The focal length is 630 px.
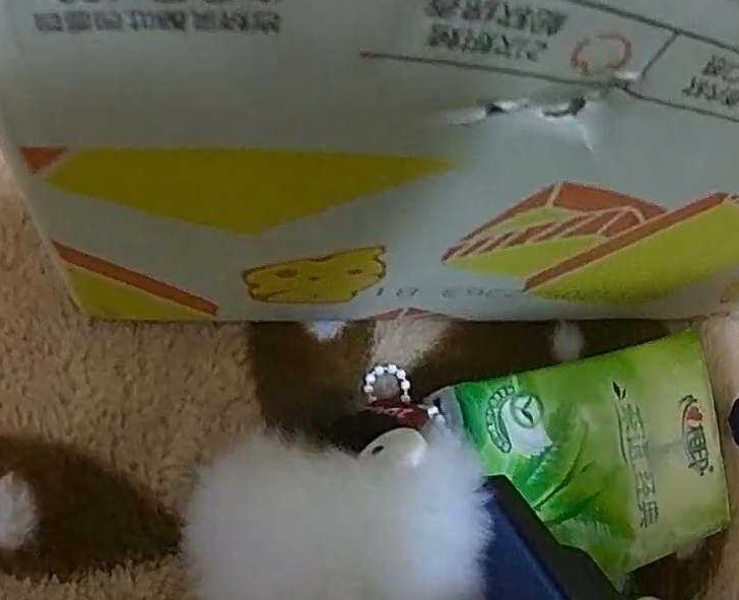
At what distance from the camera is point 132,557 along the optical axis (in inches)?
4.74

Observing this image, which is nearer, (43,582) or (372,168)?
(372,168)

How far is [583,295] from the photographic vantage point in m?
0.145

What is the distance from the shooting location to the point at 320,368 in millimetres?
147

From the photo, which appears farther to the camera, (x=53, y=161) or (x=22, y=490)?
(x=22, y=490)

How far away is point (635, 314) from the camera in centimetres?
16.3

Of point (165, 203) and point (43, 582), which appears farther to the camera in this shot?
point (43, 582)

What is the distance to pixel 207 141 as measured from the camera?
7.6 centimetres

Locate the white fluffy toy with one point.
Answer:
(331,561)

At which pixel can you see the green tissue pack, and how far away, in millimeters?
(605,450), 131 millimeters

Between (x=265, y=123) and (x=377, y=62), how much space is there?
0.055 ft

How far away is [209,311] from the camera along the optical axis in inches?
5.15

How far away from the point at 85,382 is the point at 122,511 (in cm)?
3.1

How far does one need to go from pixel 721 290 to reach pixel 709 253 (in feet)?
0.110

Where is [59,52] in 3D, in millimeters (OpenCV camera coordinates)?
(-31, -27, 57)

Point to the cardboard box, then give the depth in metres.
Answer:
(331,94), 0.070 metres

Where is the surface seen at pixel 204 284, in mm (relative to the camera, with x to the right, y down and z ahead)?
(-32, -3, 117)

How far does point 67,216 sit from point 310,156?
0.131 ft

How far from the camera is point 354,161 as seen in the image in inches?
3.32

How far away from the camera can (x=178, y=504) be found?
0.127 meters
